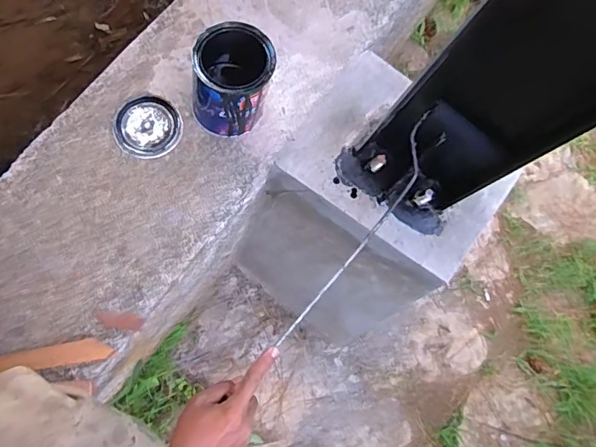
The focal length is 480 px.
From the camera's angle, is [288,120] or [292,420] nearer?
[288,120]

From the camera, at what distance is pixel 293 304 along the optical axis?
4.109 feet

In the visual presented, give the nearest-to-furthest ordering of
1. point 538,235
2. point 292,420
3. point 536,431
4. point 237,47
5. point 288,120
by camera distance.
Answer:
point 237,47 → point 288,120 → point 292,420 → point 536,431 → point 538,235

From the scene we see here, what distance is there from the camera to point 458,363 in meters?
1.361

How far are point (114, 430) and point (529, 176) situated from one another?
148.6cm

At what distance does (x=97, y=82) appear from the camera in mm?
699

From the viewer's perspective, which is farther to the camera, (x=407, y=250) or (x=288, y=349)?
(x=288, y=349)

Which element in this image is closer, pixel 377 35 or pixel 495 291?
pixel 377 35

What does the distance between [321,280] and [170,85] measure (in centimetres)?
50.2

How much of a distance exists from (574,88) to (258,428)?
3.302ft

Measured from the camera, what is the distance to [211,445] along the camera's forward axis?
0.555 meters

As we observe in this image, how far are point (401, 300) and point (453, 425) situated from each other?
0.628 meters

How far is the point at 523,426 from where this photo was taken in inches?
52.90

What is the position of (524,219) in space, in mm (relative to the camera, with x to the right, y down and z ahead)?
(621, -13, 1494)

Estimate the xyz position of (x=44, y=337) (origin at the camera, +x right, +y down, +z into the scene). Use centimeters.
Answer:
(-33.8, 15.2, 58.6)

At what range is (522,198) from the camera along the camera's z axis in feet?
5.006

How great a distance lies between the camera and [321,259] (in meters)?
0.917

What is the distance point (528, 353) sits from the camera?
140.5 cm

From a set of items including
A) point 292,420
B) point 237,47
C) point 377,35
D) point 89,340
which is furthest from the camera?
point 292,420

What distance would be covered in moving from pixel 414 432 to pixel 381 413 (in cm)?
9.4

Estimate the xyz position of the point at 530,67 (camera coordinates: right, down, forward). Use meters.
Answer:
(0.223, -0.155, 0.523)

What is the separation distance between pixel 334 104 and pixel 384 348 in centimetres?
76.9

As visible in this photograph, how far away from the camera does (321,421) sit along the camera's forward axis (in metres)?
1.244
